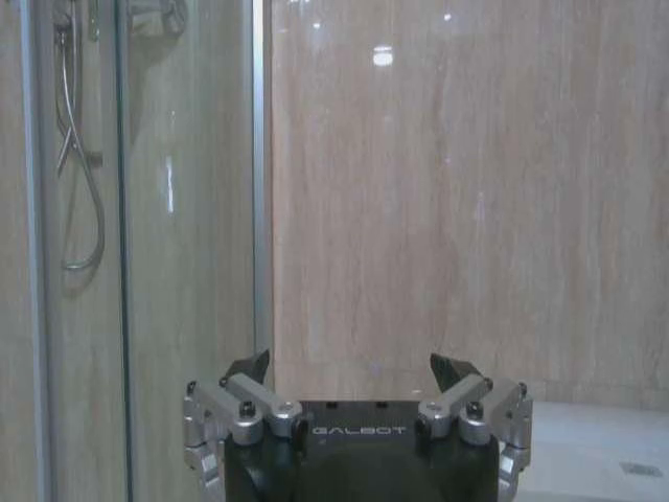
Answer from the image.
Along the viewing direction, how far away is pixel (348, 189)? 28.4 inches
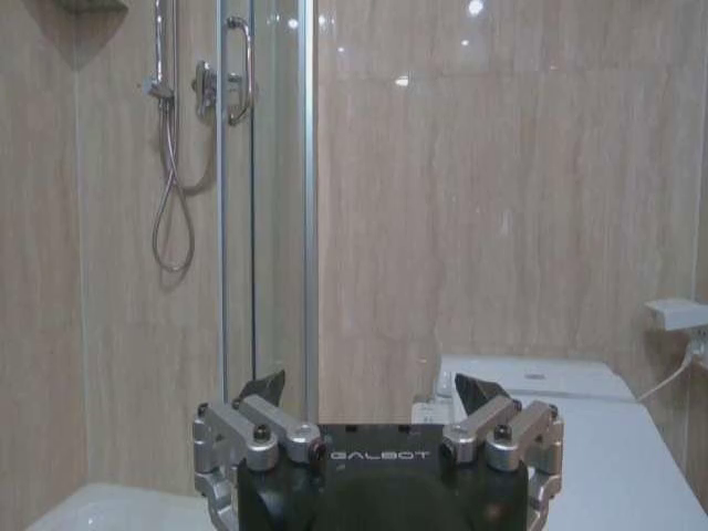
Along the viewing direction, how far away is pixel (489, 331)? 41.9 inches
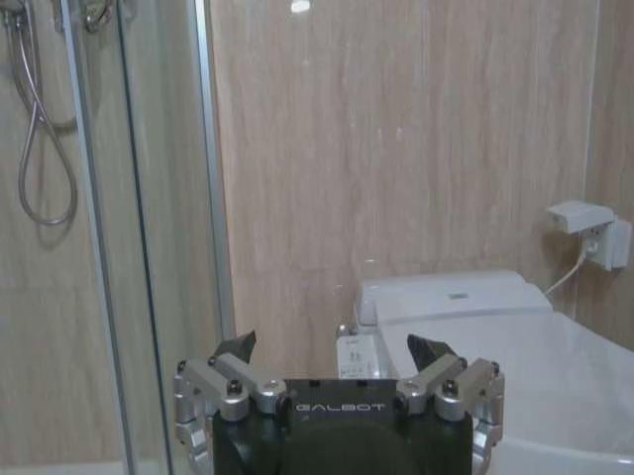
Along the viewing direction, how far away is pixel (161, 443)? 24.6 inches
